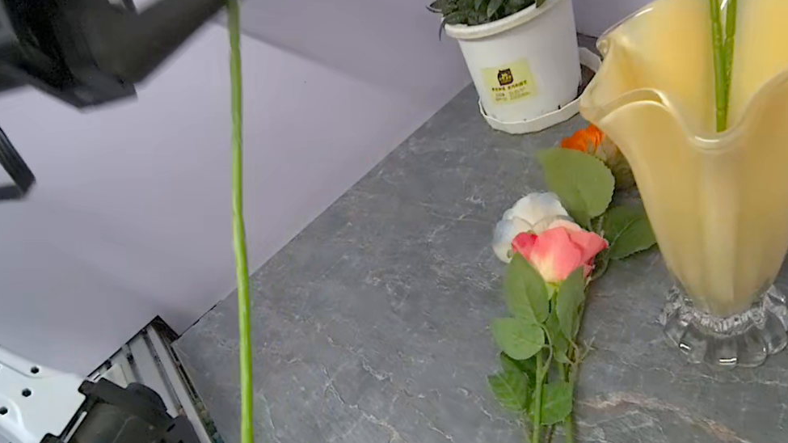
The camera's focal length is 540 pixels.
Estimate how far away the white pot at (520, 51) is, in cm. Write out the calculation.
Actual size ≈ 12.7 cm
Edge pixels: (517, 12), (559, 107)
Apparent size = sqrt((559 - 517)^2 + (107 - 12)^2) = 104 px
Distance from the camera = focal length * actual size / apparent size = 540 * 12.7 / 104 = 65.9 cm
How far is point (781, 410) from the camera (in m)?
0.378
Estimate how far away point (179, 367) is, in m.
0.683
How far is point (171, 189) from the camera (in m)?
0.715
